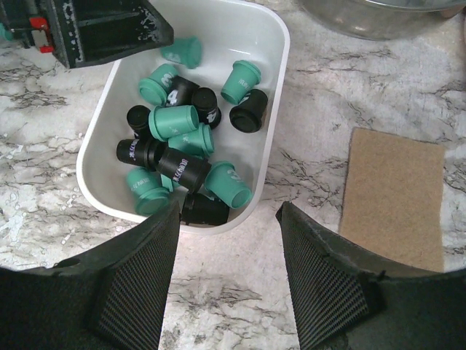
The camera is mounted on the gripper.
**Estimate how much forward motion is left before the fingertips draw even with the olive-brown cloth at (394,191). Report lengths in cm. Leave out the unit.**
10.0

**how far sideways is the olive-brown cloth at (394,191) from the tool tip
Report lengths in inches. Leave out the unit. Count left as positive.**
-6.9

